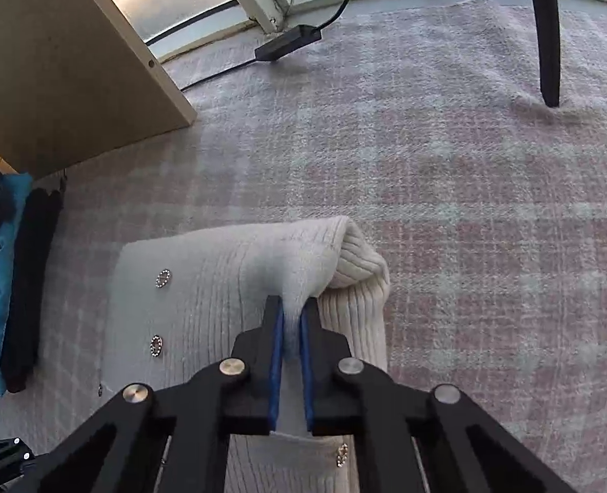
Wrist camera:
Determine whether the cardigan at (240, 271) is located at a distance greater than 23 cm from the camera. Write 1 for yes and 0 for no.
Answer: 0
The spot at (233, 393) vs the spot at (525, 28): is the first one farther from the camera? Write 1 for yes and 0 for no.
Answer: 0
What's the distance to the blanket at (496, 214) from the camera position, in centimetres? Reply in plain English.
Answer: 14.9 cm, roughly.
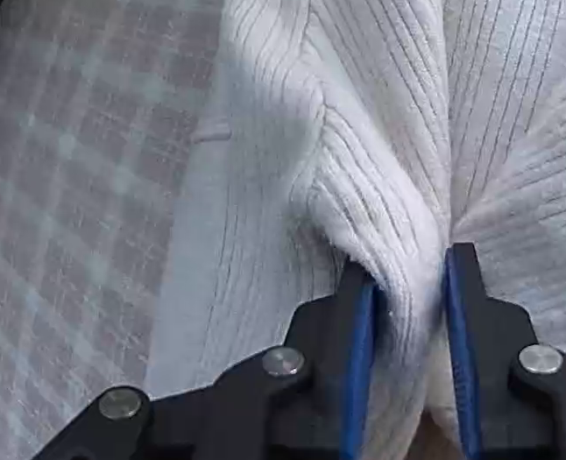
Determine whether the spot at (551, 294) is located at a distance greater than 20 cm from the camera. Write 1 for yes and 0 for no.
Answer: 0
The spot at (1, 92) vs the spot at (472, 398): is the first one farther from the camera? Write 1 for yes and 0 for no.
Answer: 1
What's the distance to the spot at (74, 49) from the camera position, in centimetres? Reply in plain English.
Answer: 24.8 cm, roughly.
